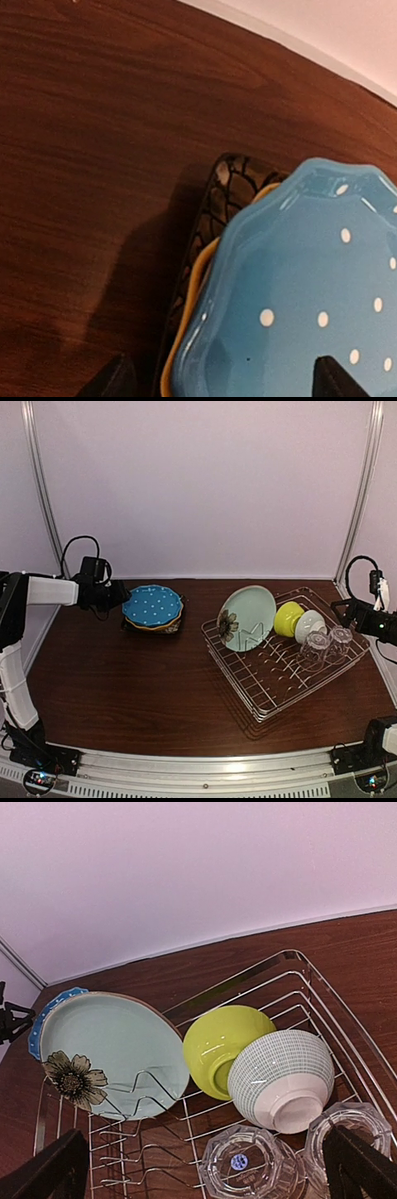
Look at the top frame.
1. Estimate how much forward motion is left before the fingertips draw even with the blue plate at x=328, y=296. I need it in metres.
Estimated 0.066 m.
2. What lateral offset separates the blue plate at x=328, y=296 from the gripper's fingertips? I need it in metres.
My estimate is 0.051 m to the right.
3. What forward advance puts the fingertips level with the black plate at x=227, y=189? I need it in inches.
About 3.9 in.
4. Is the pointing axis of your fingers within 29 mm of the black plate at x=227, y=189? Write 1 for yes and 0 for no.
1
